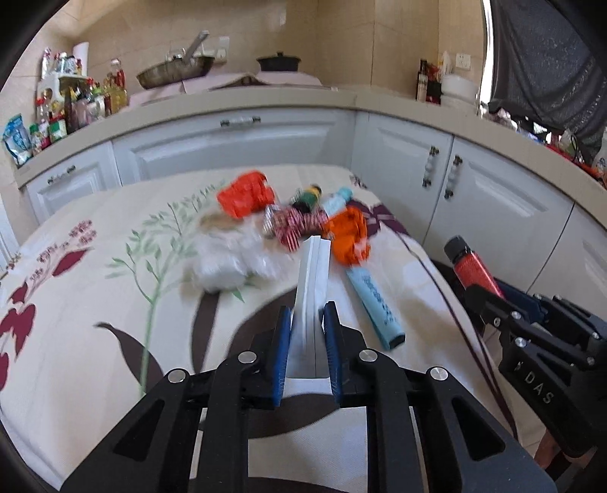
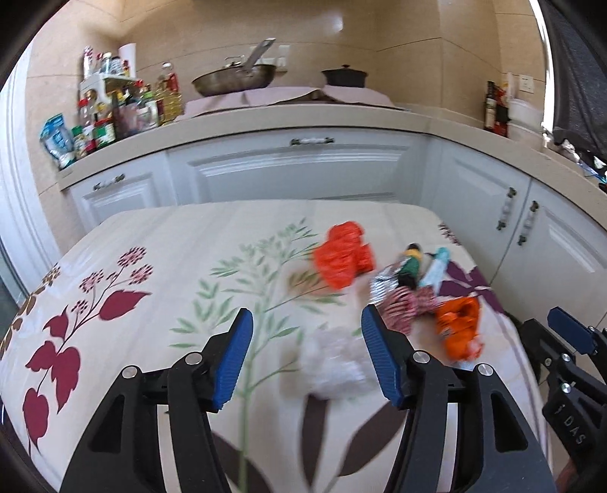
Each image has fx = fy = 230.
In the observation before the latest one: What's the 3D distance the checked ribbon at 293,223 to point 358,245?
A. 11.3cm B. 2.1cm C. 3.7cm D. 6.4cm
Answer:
D
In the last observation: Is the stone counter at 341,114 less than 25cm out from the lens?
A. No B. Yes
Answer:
A
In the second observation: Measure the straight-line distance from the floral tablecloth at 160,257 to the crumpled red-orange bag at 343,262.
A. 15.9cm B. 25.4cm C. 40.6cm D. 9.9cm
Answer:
B
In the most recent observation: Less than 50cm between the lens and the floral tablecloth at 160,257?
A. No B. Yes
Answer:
B
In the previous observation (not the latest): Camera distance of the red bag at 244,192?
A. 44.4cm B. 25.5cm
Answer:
B
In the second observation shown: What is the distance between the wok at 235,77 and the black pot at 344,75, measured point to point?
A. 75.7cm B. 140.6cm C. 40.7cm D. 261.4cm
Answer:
C
